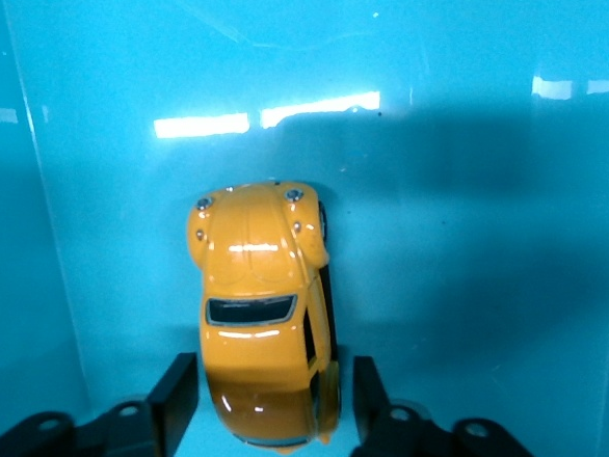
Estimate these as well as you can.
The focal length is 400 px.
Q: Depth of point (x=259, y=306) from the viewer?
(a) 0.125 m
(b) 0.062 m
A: a
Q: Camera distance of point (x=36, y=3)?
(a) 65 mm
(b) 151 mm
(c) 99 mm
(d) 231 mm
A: b
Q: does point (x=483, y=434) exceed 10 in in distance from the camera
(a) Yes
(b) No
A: b
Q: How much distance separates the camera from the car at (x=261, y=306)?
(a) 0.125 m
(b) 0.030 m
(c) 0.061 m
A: a
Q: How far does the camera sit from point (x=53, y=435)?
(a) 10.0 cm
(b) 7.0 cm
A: a
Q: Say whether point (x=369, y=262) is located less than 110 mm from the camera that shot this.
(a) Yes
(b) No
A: b
